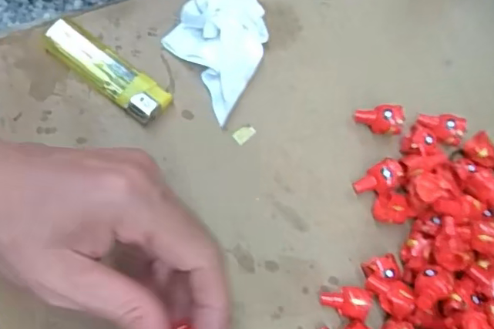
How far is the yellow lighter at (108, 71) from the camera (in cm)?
29.4
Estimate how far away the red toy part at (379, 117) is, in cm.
29.3
